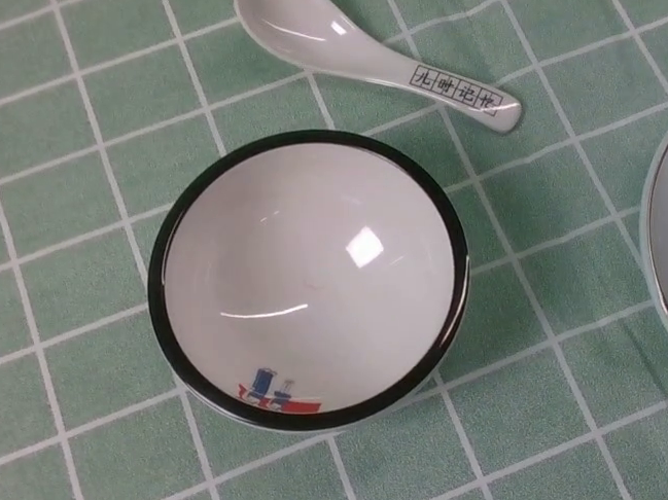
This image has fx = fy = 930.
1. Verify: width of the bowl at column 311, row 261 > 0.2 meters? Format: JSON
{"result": false}
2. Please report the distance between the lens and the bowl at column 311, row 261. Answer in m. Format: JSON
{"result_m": 0.36}
